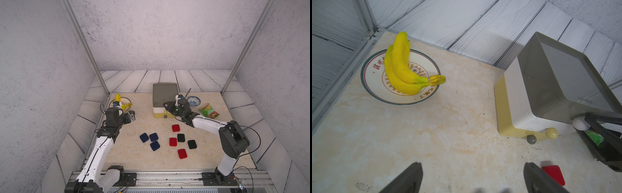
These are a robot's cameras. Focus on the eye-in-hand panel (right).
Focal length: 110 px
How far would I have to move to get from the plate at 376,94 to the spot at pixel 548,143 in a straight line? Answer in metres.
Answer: Somewhere around 0.571 metres.
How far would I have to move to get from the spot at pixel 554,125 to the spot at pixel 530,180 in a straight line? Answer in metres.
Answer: Somewhere around 0.245 metres.
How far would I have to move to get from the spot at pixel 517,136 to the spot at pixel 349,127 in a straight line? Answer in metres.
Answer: Somewhere around 0.437 metres.
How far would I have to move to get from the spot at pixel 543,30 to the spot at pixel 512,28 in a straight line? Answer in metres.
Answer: Somewhere around 0.119 metres.
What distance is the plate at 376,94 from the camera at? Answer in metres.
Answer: Around 0.281 metres.
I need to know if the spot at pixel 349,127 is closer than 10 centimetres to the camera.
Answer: No
